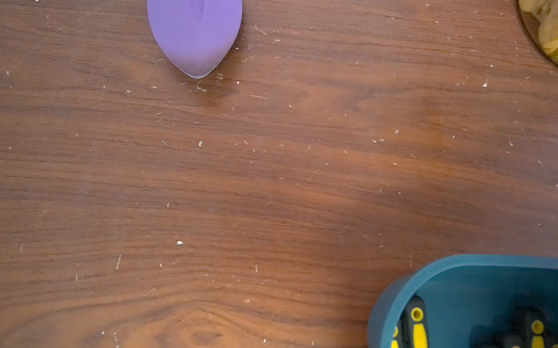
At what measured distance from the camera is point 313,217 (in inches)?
7.78

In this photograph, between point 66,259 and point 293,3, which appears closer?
point 66,259

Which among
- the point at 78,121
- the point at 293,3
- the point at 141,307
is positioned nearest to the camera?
the point at 141,307

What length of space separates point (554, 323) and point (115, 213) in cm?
31.8

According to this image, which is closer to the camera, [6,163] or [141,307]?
[141,307]

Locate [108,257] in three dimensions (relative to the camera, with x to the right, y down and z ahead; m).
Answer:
(-0.116, 0.055, 0.196)

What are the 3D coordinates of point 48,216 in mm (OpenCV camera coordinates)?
(-157, 30, 206)

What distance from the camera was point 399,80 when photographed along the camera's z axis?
0.755 ft

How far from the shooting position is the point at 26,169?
0.713 ft

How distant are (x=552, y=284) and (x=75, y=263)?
1.032 feet

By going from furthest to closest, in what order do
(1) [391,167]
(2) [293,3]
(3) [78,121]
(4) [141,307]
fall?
(2) [293,3] → (3) [78,121] → (1) [391,167] → (4) [141,307]

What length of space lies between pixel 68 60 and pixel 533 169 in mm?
381

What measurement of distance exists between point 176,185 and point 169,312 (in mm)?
83

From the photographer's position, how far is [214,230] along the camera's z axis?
198 mm

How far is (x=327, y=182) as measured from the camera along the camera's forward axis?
0.20 meters

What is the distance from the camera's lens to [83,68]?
0.788 feet

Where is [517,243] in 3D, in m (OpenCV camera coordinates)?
(0.188, 0.050, 0.186)

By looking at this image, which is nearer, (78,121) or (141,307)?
(141,307)

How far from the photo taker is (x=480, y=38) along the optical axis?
0.24 m

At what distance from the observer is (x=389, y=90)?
227 mm

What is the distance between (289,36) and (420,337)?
0.784 feet

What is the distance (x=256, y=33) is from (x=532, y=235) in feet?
0.89

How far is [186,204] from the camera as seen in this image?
204mm
